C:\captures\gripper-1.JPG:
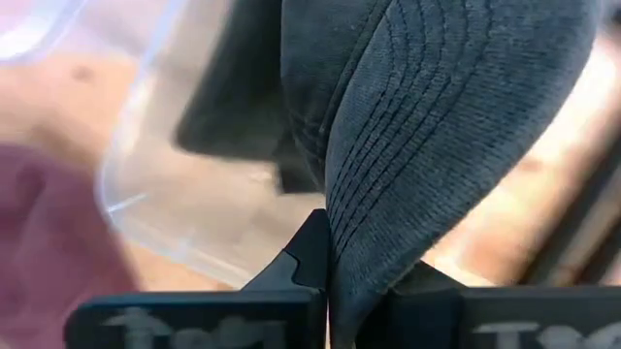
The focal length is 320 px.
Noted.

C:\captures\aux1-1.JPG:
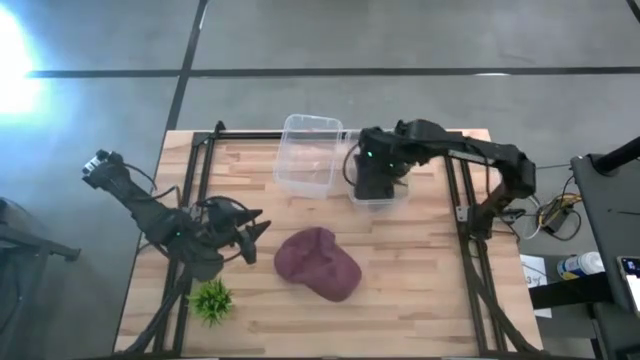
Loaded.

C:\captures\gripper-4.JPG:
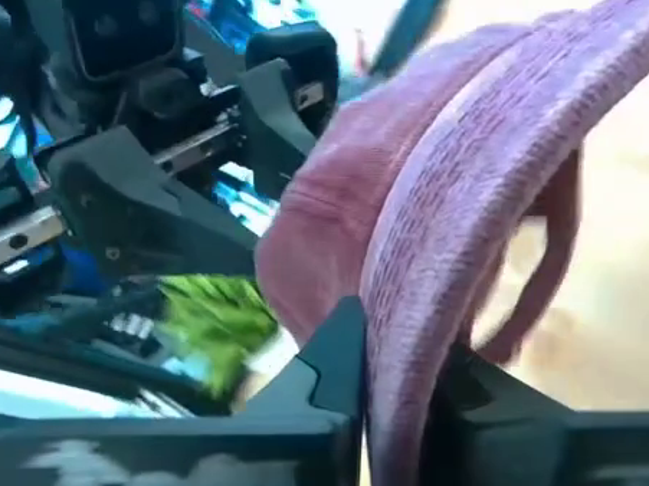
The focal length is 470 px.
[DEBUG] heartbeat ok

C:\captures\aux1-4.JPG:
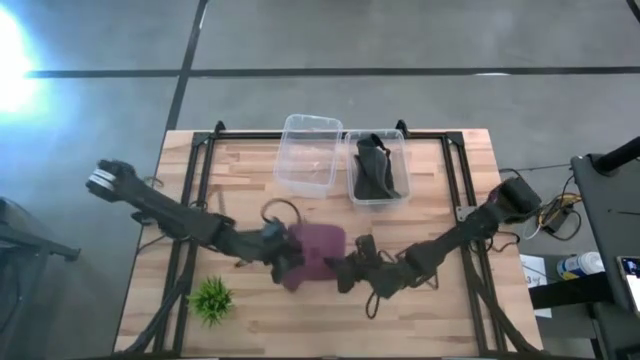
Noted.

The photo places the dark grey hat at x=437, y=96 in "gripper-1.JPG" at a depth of 7.2 cm.
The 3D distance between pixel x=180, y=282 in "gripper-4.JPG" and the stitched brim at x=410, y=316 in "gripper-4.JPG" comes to 36.3 cm.
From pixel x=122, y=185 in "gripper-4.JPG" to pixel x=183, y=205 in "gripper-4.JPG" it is 2.0 cm.
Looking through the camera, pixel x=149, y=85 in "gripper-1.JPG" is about 29.2 cm away.
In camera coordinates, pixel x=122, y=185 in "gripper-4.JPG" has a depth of 14.5 cm.
